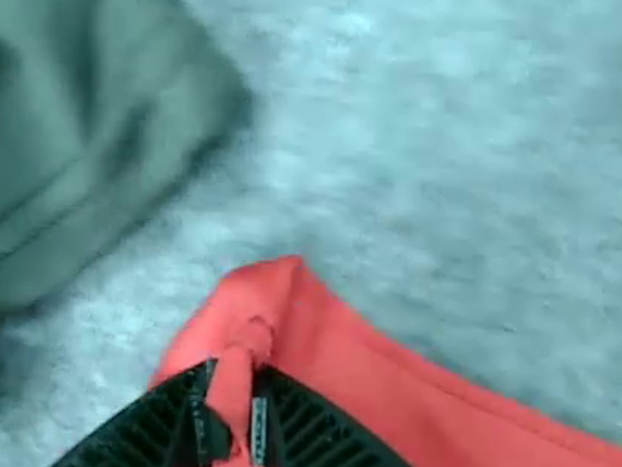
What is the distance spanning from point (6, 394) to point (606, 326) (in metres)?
0.127

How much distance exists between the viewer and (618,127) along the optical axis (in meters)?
0.139

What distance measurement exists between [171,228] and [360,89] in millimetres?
46

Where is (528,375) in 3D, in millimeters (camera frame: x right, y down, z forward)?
(46, 30, 148)

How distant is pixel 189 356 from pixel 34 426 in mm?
37

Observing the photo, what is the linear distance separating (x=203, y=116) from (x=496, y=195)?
6.0 centimetres

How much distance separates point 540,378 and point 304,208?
6.3 cm

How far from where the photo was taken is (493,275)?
14.2 centimetres

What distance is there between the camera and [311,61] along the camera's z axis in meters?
0.132

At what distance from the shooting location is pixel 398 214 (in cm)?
13.8

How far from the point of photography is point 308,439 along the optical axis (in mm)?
105

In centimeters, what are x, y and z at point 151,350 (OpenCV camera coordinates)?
(-3.3, 2.4, 13.8)

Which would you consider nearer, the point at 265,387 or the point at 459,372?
the point at 265,387

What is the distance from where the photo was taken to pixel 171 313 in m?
0.137

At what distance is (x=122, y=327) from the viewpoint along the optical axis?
13.7cm

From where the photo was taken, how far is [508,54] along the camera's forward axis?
0.444 ft

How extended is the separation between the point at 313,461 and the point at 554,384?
0.071 m

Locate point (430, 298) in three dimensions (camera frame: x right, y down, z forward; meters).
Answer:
(0.025, 0.013, 0.142)

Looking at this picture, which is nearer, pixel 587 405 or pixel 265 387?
pixel 265 387

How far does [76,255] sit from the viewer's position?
131 millimetres
